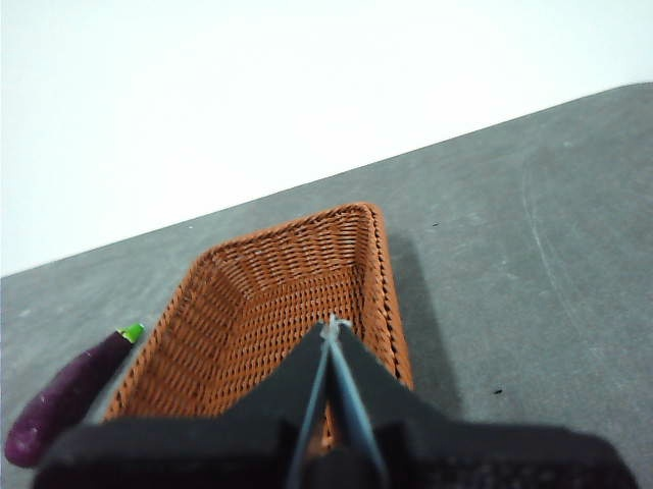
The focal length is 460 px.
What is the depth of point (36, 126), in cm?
72.2
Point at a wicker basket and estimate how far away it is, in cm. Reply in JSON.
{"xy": [255, 290], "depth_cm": 47.3}
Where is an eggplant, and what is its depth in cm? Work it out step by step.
Pixel: (59, 406)
Endpoints: (56, 374), (89, 406)
Size in the image = √((89 − 56)² + (406 − 374)²) = 46 px
True size ≈ 4.0 cm
Depth = focal length × true size / size in the image = 460 × 4.0 / 46 = 40.0 cm
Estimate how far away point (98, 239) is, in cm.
81.2
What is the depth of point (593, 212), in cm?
42.1
